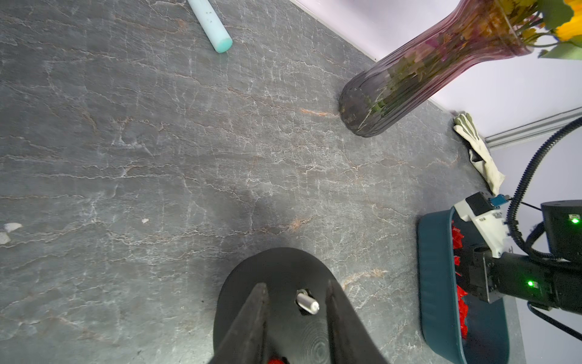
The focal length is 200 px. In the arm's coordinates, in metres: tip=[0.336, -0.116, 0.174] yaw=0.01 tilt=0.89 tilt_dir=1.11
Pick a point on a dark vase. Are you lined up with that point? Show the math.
Dark vase: pixel (473, 37)
Going straight down, the gripper lands at: (223, 266)
Error right in the image ~ 0.192 m
Error up in the image ~ 0.214 m
Image right, in the arm's axes = (cos(yaw), sin(yaw)) = (cos(0.01), sin(0.01)) = (1.000, 0.010)
Image up, in the arm's axes = (-sin(yaw), cos(yaw)) = (-0.010, 1.000)
Move = error right * image right + error up * image up = 0.192 * (1.000, 0.010) + 0.214 * (-0.010, 1.000) = (0.190, 0.216) m
Goal = tip + move = (0.336, -0.116) + (0.190, 0.216) = (0.526, 0.100) m
Distance to move = sqrt(0.190**2 + 0.216**2) = 0.288 m
Lined up (within 0.02 m)? 0.288 >= 0.02, so no
